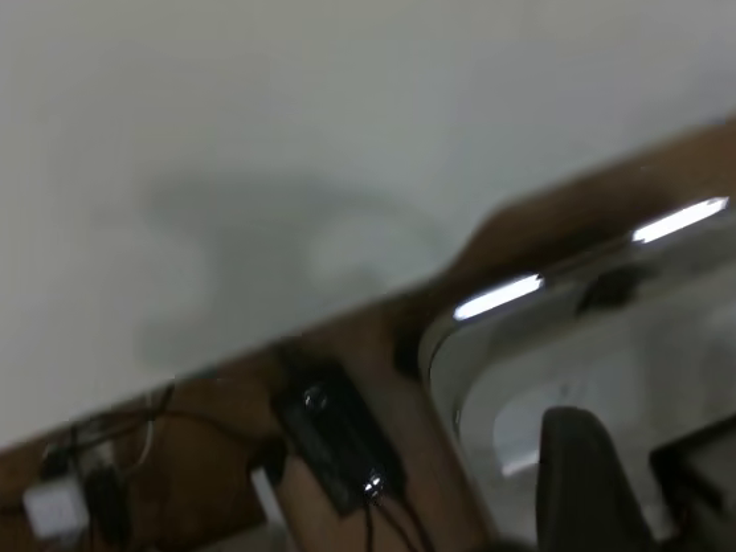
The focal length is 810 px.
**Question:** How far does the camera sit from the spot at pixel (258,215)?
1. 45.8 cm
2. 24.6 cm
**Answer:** 1

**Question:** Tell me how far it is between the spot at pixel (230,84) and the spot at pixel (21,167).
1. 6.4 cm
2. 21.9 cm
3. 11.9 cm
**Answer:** 3

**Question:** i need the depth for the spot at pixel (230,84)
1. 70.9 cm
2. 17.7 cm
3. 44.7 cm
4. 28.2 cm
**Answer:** 3

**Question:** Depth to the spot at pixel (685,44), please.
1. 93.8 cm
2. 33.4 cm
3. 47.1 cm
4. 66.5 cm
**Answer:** 3

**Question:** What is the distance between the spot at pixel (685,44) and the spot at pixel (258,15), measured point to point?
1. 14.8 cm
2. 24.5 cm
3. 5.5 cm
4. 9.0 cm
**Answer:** 2

